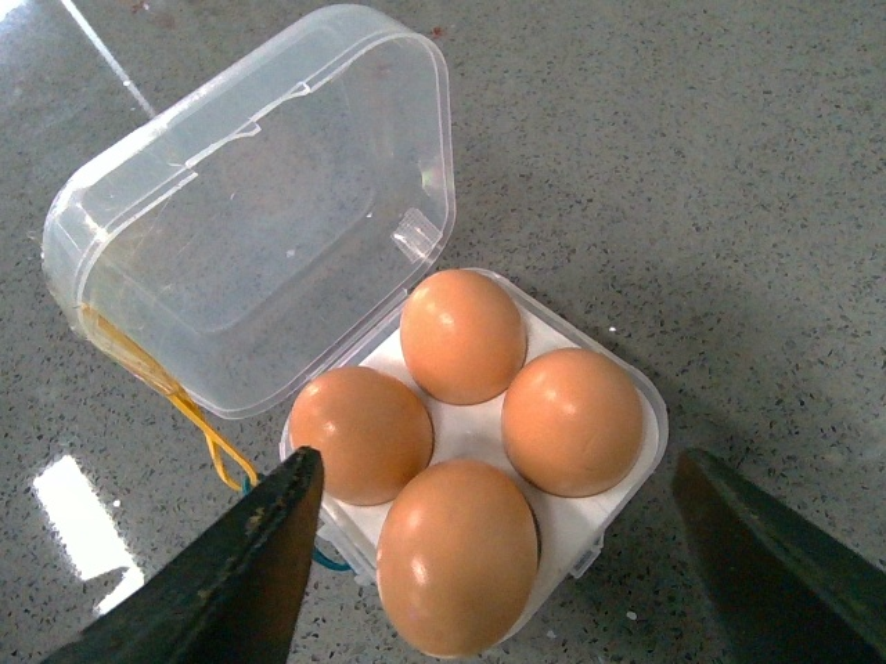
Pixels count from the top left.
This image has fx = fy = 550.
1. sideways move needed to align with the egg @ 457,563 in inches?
left: 0.2 inches
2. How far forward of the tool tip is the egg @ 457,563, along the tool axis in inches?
0.3 inches
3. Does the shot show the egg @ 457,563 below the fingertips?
yes
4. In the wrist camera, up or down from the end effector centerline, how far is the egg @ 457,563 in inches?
down: 1.5 inches
